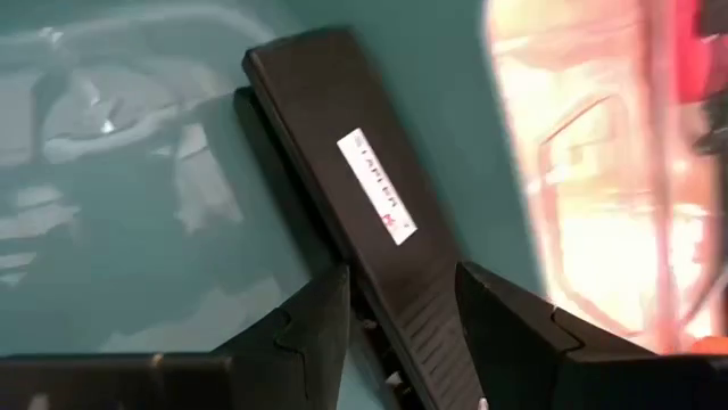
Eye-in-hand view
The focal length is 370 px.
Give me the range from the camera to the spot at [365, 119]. 128 mm
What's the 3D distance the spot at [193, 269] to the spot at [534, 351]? 107 mm
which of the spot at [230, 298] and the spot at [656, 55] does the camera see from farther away the spot at [656, 55]
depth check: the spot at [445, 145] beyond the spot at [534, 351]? yes
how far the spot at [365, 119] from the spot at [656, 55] 346 mm
